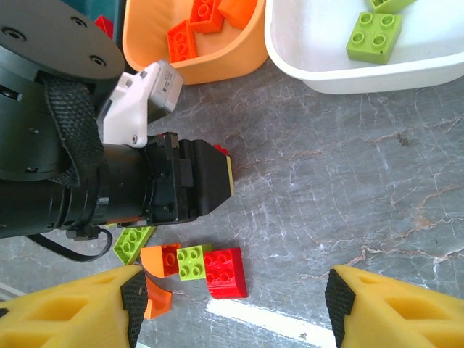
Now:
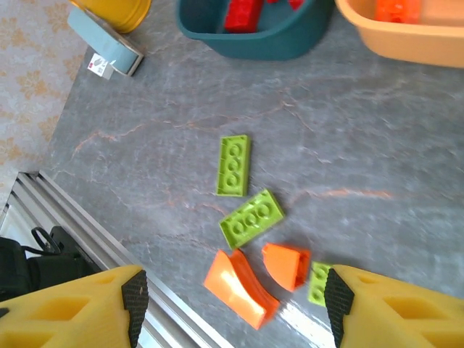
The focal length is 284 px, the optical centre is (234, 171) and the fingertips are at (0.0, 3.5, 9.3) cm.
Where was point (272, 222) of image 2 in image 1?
[149, 232]
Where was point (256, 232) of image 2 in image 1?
[139, 244]
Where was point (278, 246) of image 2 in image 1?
[148, 248]
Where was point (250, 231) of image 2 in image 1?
[135, 245]
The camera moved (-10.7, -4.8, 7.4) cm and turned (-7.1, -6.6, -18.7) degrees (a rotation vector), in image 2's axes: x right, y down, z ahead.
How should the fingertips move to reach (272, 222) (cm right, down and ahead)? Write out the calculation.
Same point in image 1: (149, 232)
Lens distortion: small
With the camera's turn undone = (149, 232) rotated by (7.1, 6.6, 18.7) degrees = (175, 171)
Shift in x = 175 - 272 = -97 px
Pixels from centre = 175 - 234 = -59 px
Depth = (focal length · move right - pixels from centre · move ahead) / shift = (284 · (-10.7) - (-59) · 7.4) / (-97) = (-3038.8 - (-436.6)) / (-97) = -2602.2 / (-97) = 26.8 cm
Right of the camera = (x - centre x) · depth / focal length = (272 - 234) · 26.8 / 284 = 3.6 cm
Down from the camera = (y - centre y) · depth / focal length = (222 - 171) · 26.8 / 284 = 4.8 cm
From the fingertips = (right, down, depth) - fingertips = (3.6, 4.8, 26.8) - (0.0, 3.5, 9.3) = (3.6, 1.3, 17.5) cm
Between the fingers? no
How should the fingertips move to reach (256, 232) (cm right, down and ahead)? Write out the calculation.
Same point in image 1: (139, 244)
Lens distortion: small
With the camera's turn undone = (139, 244) rotated by (7.1, 6.6, 18.7) degrees = (163, 179)
Shift in x = 163 - 256 = -93 px
Pixels from centre = 163 - 234 = -71 px
Depth = (focal length · move right - pixels from centre · move ahead) / shift = (284 · (-10.7) - (-71) · 7.4) / (-93) = (-3038.8 - (-525.4)) / (-93) = -2513.4 / (-93) = 27.0 cm
Right of the camera = (x - centre x) · depth / focal length = (256 - 234) · 27.0 / 284 = 2.1 cm
Down from the camera = (y - centre y) · depth / focal length = (232 - 171) · 27.0 / 284 = 5.8 cm
From the fingertips = (right, down, depth) - fingertips = (2.1, 5.8, 27.0) - (0.0, 3.5, 9.3) = (2.1, 2.3, 17.7) cm
Between the fingers? no
